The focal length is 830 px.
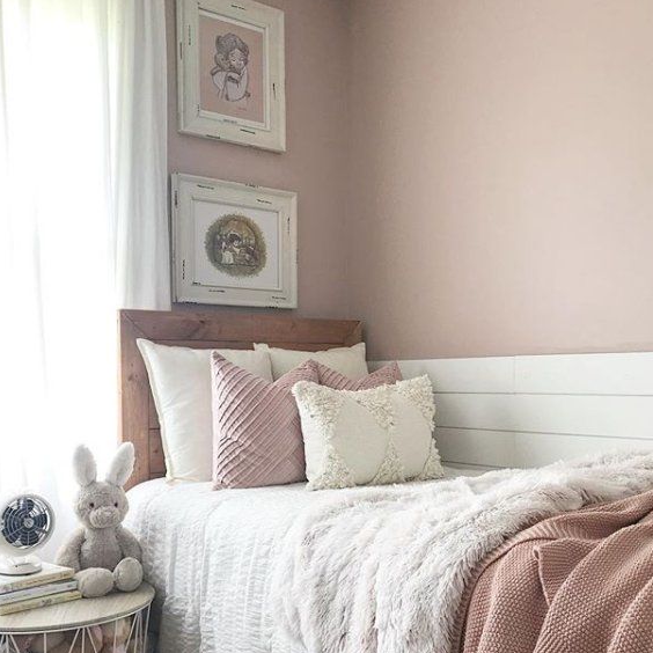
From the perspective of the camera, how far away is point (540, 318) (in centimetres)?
270

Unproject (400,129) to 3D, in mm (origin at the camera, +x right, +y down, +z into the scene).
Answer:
(287, -771, 3233)

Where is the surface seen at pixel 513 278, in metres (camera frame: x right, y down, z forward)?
(0.63, -0.16, 2.79)

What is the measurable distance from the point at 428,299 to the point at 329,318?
47 centimetres

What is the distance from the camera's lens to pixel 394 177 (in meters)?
3.25

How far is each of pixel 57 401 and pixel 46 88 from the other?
0.98 meters

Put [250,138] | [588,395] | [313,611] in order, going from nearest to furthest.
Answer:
[313,611] < [588,395] < [250,138]

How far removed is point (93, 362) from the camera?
264cm

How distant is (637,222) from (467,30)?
101 cm

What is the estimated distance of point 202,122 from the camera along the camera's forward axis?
2.99 metres

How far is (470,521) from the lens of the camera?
148 cm

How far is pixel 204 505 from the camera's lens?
2.21 meters

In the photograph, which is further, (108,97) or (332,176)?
(332,176)

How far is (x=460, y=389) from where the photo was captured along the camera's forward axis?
9.57 feet

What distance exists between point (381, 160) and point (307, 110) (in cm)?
37

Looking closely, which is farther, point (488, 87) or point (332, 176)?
point (332, 176)

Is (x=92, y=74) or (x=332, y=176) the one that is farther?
(x=332, y=176)

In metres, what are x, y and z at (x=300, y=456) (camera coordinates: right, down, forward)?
(-0.08, 0.38, 2.43)

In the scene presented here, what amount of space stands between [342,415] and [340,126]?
5.10 ft

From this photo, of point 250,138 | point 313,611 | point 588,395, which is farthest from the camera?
point 250,138

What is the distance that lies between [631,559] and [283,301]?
6.89 ft

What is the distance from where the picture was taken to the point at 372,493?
1.89 metres

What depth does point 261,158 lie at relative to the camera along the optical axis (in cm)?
319
